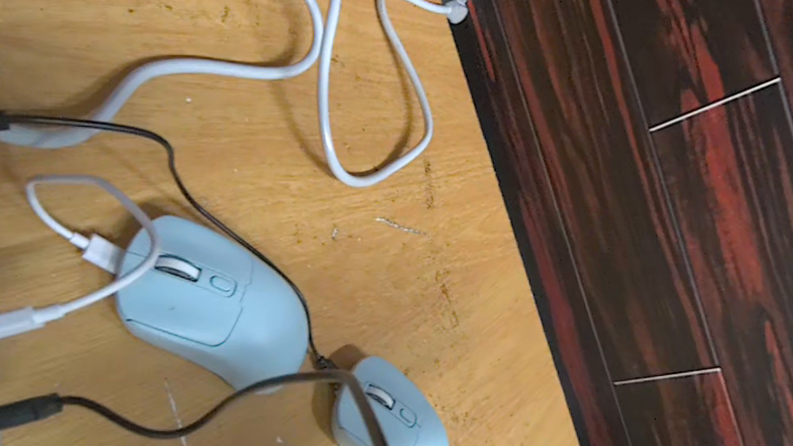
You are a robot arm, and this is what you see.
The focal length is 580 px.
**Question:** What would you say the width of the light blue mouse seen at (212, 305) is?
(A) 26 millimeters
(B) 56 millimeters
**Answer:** (B) 56 millimeters

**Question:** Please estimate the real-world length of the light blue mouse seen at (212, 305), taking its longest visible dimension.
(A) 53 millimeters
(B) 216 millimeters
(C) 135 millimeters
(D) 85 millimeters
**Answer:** (D) 85 millimeters

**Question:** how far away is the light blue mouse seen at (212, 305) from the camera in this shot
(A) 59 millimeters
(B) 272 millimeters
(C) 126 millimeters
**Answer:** (B) 272 millimeters

